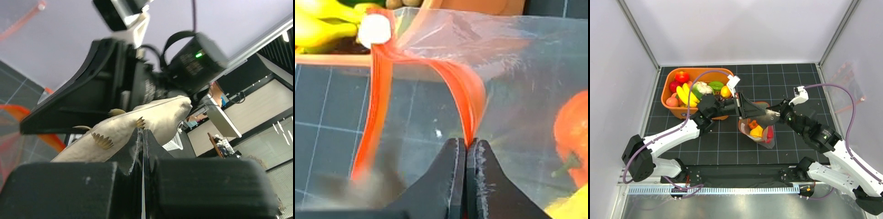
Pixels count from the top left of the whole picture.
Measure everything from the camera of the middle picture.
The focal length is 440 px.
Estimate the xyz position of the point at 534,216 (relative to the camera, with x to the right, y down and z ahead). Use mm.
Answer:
(18, 21, 84)

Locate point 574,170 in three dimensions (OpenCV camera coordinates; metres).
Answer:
(0.106, 0.049, 0.340)

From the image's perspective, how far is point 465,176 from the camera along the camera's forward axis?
0.383 feet

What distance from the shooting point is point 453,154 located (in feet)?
0.417

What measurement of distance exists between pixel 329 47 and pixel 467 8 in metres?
0.202

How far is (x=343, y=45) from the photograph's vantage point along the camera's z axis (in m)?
0.532

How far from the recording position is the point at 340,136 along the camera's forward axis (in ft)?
2.245

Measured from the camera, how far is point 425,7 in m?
0.349

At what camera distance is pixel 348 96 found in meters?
0.692

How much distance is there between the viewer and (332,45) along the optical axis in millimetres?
521

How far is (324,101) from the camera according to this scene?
0.733 meters

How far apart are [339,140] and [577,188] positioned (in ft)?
1.434

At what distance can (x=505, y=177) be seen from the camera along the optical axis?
108 mm

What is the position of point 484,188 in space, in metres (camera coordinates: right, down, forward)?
(0.010, 0.018, 0.100)
